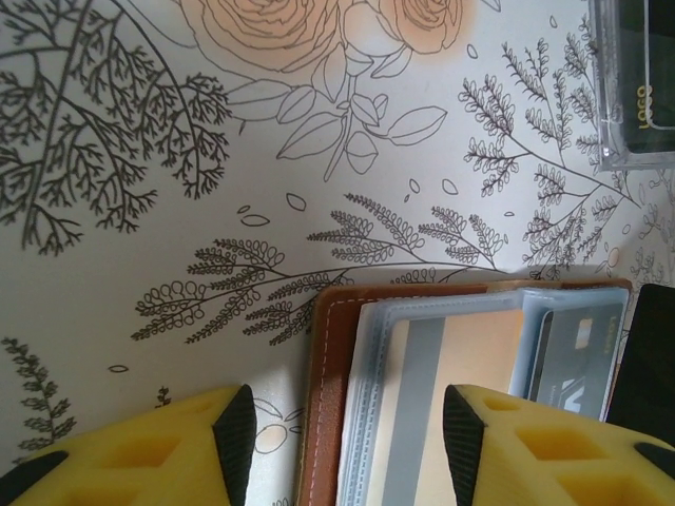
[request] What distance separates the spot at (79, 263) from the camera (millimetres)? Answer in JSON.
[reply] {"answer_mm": 72}
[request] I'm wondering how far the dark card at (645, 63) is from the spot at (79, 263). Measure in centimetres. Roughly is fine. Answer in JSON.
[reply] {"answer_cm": 18}
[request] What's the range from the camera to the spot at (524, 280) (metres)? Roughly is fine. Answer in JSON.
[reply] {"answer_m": 0.14}
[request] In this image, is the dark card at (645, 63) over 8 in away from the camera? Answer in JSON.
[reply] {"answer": false}
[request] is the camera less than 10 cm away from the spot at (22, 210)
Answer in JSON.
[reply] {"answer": true}
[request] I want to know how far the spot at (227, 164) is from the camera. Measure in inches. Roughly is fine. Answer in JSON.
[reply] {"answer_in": 3}
